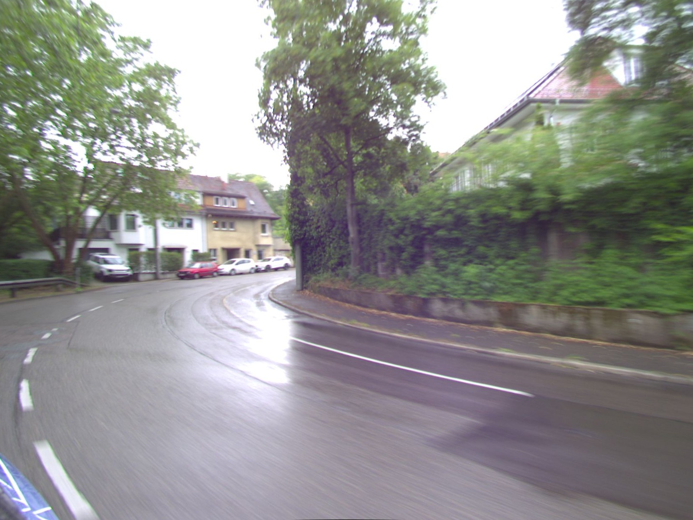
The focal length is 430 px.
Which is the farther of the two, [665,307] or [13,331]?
[13,331]

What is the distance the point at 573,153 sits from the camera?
838 cm

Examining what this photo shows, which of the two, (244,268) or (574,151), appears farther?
(244,268)

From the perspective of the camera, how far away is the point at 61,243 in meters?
35.3

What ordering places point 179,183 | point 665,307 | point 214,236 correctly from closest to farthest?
point 665,307 < point 179,183 < point 214,236

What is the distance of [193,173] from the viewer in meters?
27.0

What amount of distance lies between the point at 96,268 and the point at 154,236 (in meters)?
4.89

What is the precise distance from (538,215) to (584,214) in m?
0.89

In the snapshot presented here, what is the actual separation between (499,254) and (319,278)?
395 inches

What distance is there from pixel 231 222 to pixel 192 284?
435 inches

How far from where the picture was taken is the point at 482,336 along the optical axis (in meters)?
9.14

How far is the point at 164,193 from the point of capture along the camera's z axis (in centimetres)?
2684

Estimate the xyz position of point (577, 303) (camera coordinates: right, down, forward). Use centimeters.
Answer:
(446, 81, 831)

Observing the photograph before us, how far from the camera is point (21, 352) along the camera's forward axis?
8.21m

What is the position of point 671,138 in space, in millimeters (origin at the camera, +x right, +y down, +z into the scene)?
(6134, -2232, 8111)

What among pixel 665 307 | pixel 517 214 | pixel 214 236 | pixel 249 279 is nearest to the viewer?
pixel 665 307

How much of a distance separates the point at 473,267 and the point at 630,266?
3.41 meters

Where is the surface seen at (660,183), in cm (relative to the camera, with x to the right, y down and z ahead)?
(580, -138, 794)

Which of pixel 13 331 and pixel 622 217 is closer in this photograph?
pixel 622 217

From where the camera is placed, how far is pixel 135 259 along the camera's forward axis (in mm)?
34777

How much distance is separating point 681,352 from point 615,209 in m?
2.86

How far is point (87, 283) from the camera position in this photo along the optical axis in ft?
94.7

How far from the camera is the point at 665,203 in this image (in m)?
7.94
